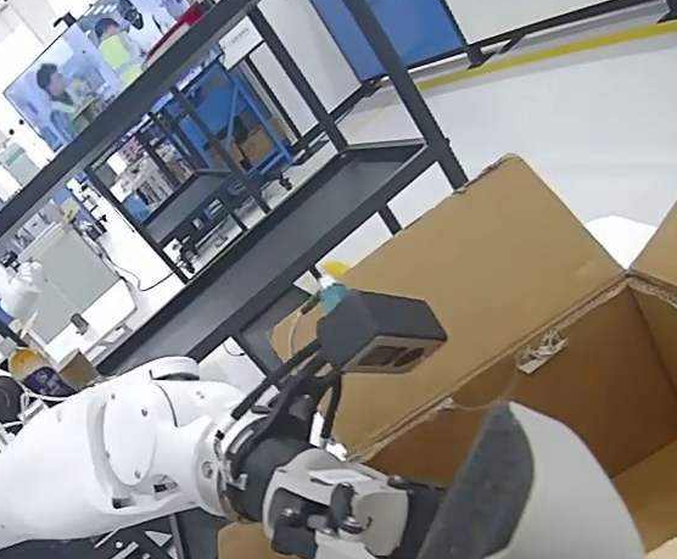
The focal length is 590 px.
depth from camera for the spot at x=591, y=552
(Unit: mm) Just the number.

80

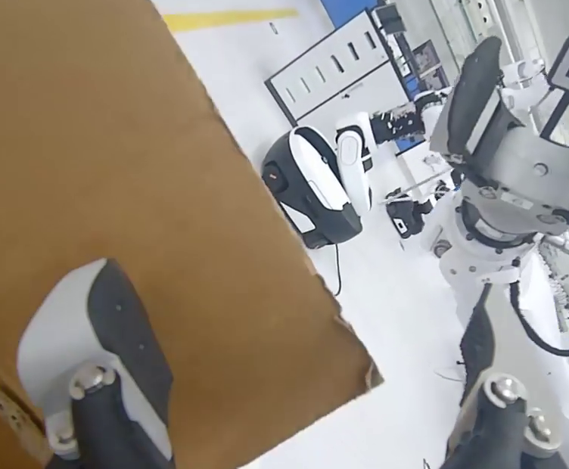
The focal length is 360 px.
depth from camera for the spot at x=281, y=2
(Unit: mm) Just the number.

3728

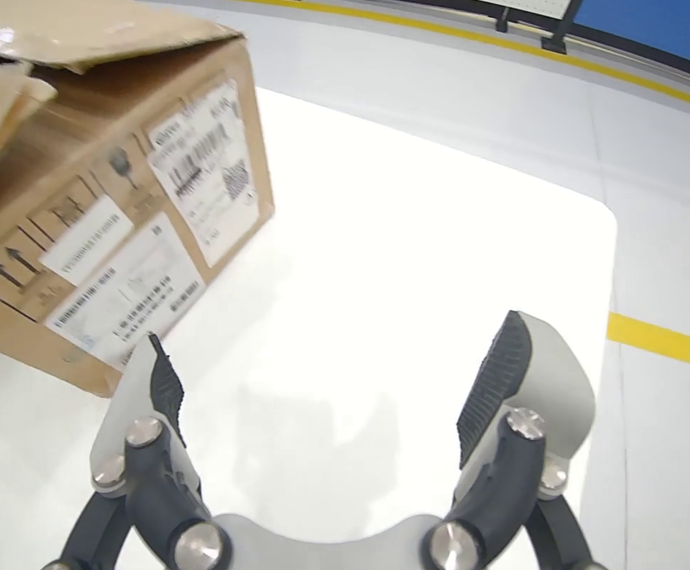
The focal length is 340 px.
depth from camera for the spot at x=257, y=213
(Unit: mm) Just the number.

319

